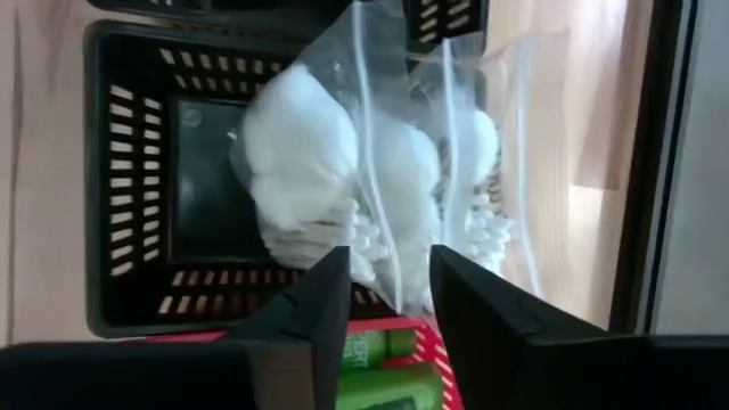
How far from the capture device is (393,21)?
0.398 feet

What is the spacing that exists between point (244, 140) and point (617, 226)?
257mm

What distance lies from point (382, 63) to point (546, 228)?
178 mm

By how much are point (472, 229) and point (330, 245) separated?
0.182 ft

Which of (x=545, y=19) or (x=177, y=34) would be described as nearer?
(x=177, y=34)

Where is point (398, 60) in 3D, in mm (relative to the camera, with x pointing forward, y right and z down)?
(126, 12, -48)

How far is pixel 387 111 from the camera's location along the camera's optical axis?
0.132 m

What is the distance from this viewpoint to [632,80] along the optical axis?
0.254 metres

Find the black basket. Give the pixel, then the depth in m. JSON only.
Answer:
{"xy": [137, 172], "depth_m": 0.155}

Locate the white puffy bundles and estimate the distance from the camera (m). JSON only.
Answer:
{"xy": [342, 182], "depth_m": 0.134}

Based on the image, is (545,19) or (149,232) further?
(545,19)

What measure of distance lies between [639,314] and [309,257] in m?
0.239

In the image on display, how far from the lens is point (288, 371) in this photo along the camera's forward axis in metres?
0.046

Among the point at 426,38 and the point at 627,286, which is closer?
the point at 426,38

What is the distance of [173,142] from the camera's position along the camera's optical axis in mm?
182

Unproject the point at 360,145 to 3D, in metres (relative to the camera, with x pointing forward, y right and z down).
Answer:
(0.134, 0.000, -0.021)

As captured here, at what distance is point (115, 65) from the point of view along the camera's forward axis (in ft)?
0.439

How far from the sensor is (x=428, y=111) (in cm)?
13.7

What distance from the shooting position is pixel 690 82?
24.6 centimetres
